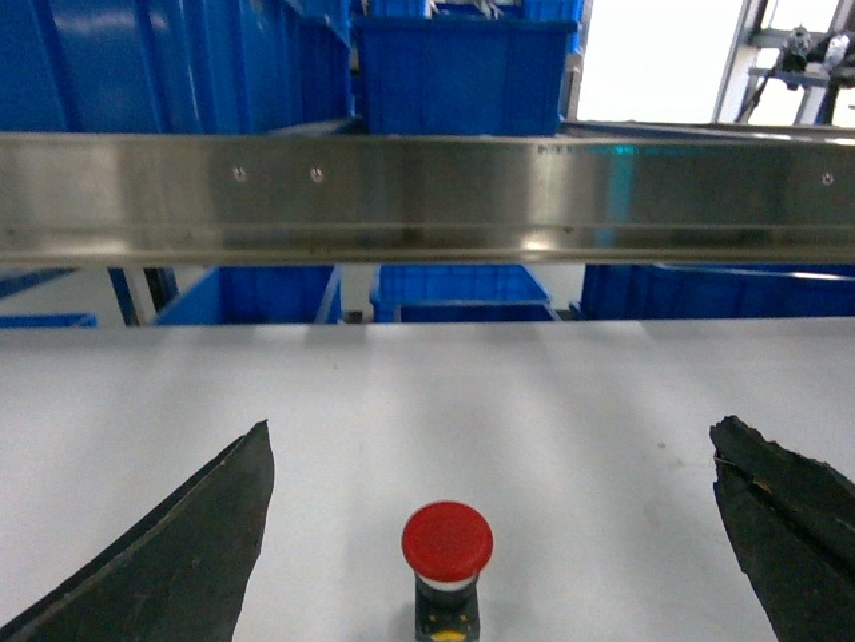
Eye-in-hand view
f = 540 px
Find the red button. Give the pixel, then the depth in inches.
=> [446, 550], 8.8 inches
